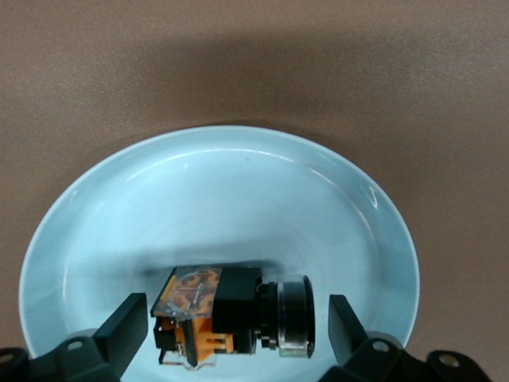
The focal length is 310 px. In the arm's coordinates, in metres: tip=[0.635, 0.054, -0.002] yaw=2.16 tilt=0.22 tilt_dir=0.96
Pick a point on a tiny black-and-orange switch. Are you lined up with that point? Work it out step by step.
Tiny black-and-orange switch: pixel (231, 319)
Going straight down, the gripper lands at: (237, 307)
Offset right in the image ≈ -0.003 m
Offset up in the image ≈ 0.022 m, ignoring height (the point only appears below the landing spot because of the viewpoint)
Image right, in the arm's axes = (cos(yaw), sin(yaw)) = (cos(2.16), sin(2.16)) = (-0.556, 0.831)
Image up, in the arm's axes = (-sin(yaw), cos(yaw)) = (-0.831, -0.556)
Move = offset right * image right + offset up * image up = -0.003 * (-0.556, 0.831) + 0.022 * (-0.831, -0.556) = (-0.017, -0.015) m
New position = tip + move = (0.635, 0.054) + (-0.017, -0.015) = (0.618, 0.039) m
Length of the move = sqrt((-0.017)^2 + (-0.015)^2) = 0.023 m
Lined up (within 0.02 m)? 0.023 >= 0.02, so no
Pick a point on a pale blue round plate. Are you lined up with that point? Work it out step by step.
Pale blue round plate: pixel (238, 183)
Going straight down, the gripper lands at: (237, 307)
Offset right in the image ≈ 0.003 m
Offset up in the image ≈ 0.073 m
Image right, in the arm's axes = (cos(yaw), sin(yaw)) = (cos(2.16), sin(2.16)) = (-0.556, 0.831)
Image up, in the arm's axes = (-sin(yaw), cos(yaw)) = (-0.831, -0.556)
Move = offset right * image right + offset up * image up = 0.003 * (-0.556, 0.831) + 0.073 * (-0.831, -0.556) = (-0.062, -0.038) m
New position = tip + move = (0.635, 0.054) + (-0.062, -0.038) = (0.573, 0.016) m
Length of the move = sqrt((-0.062)^2 + (-0.038)^2) = 0.073 m
Lined up (within 0.02 m)? 0.073 >= 0.02, so no
